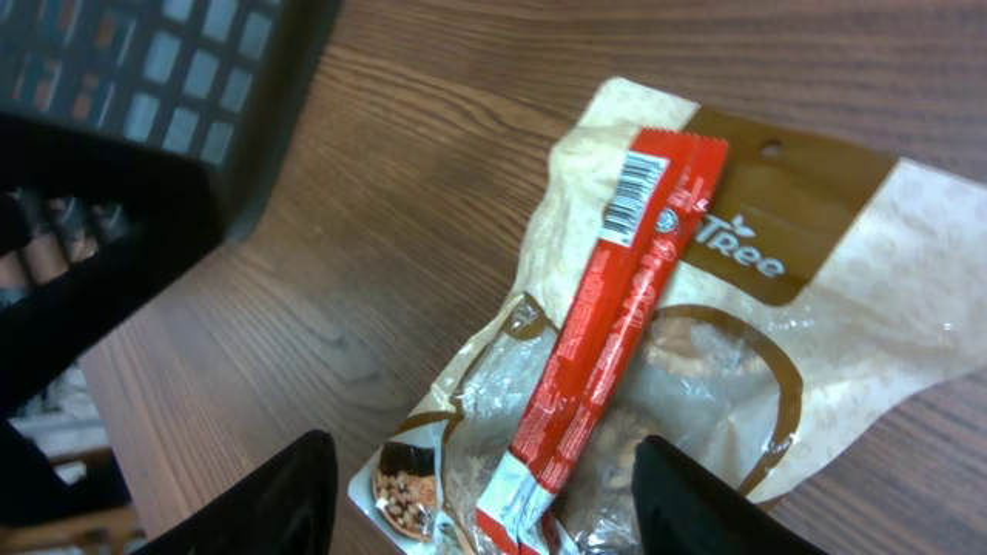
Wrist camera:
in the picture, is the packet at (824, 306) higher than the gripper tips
yes

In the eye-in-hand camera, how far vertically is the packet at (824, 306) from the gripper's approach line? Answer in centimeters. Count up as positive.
+0.3

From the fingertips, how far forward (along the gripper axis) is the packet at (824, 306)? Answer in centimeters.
5.6

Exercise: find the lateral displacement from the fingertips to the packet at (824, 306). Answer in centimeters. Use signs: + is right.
+9.7

